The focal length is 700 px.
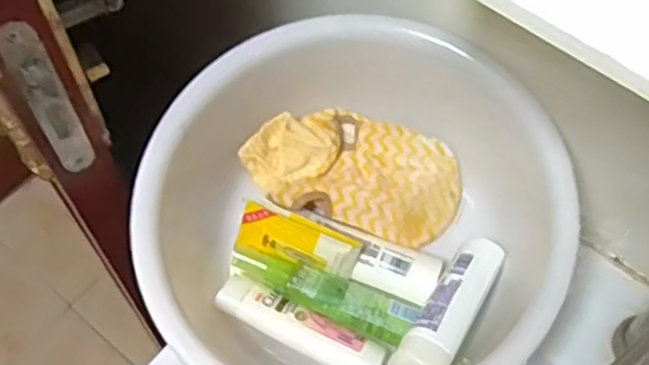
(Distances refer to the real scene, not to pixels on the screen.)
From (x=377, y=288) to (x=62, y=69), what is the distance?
0.925 feet

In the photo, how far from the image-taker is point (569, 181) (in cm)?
48.3

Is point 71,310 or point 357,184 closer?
point 357,184

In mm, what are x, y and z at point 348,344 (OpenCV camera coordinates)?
(19, 126, 535)

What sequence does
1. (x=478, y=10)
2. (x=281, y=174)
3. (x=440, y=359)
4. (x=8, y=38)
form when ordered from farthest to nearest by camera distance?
(x=281, y=174)
(x=478, y=10)
(x=440, y=359)
(x=8, y=38)

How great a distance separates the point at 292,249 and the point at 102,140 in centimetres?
16.5

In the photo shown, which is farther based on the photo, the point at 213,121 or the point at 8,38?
the point at 213,121

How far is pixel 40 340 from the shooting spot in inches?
56.32

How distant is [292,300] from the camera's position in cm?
54.9

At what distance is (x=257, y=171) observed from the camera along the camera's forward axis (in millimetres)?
591

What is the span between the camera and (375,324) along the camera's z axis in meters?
0.544

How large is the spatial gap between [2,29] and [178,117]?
164mm

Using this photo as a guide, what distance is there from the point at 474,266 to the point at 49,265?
1.143m

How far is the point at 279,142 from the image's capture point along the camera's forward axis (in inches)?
23.76

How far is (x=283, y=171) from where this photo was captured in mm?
599

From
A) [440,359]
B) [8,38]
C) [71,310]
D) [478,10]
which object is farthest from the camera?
[71,310]

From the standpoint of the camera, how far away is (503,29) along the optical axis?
52.8cm

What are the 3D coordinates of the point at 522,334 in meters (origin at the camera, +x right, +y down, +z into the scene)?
(0.132, 0.101, 0.454)

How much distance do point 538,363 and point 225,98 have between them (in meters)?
0.372

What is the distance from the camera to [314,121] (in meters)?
0.611

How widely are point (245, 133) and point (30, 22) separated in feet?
0.802

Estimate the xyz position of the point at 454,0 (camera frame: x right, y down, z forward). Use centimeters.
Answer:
(10.3, -14.5, 55.2)

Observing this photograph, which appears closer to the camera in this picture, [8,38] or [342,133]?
[8,38]
